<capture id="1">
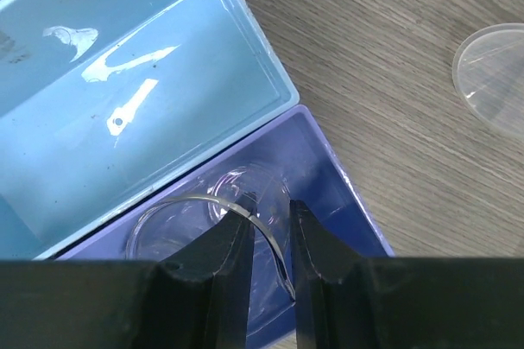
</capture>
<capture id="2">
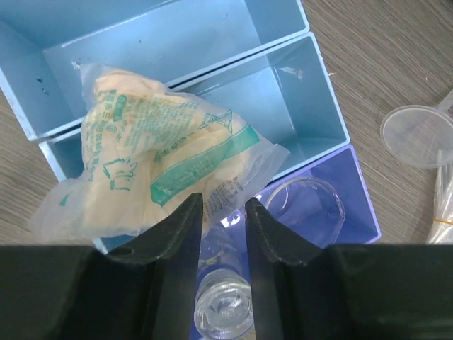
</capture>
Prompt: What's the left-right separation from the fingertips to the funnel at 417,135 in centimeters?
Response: Just about 19.4 cm to the right.

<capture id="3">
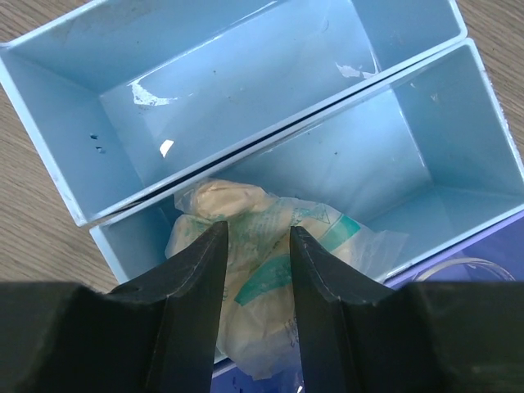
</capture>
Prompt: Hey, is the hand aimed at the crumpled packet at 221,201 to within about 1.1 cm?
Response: no

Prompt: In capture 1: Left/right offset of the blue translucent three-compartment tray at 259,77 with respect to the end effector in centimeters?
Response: 0.7 cm to the left to line up with the blue translucent three-compartment tray at 259,77.

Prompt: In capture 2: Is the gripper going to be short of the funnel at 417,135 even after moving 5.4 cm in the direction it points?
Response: yes

